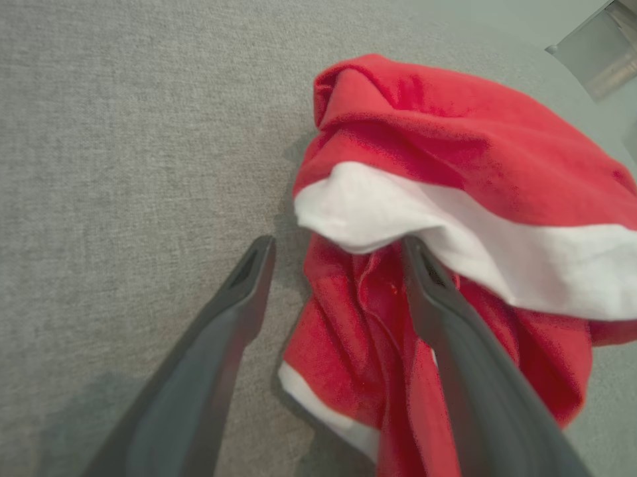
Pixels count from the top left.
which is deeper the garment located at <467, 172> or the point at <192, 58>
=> point at <192, 58>
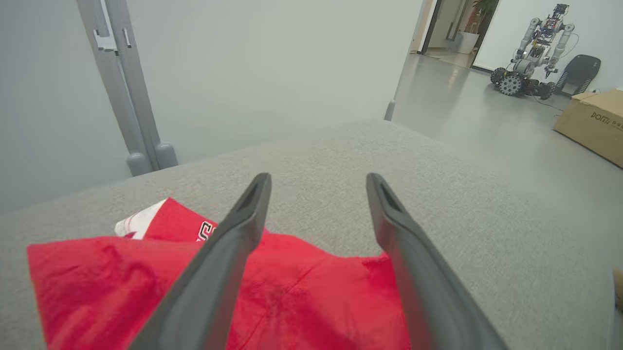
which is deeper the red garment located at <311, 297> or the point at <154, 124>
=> point at <154, 124>
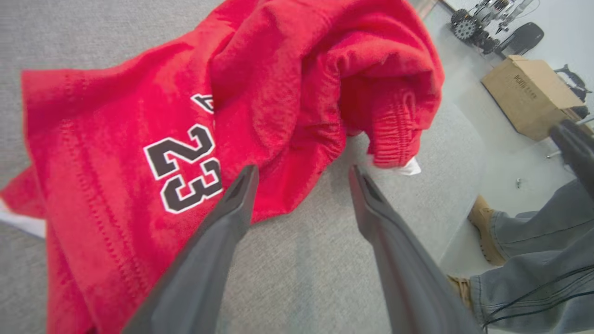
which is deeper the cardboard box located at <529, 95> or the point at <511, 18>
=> point at <511, 18>
